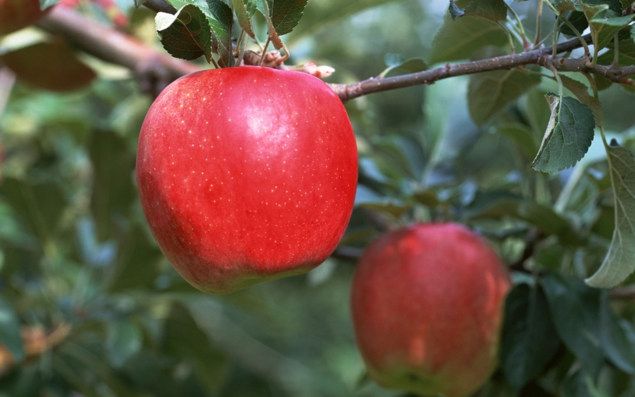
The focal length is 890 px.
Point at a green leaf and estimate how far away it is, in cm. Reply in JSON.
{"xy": [522, 213], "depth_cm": 46.4}
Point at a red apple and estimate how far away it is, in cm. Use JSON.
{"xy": [247, 174], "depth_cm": 31.4}
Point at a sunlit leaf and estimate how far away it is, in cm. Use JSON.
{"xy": [565, 134], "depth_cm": 31.4}
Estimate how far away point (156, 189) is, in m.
0.322
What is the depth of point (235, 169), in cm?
31.4
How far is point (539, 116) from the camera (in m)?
0.520
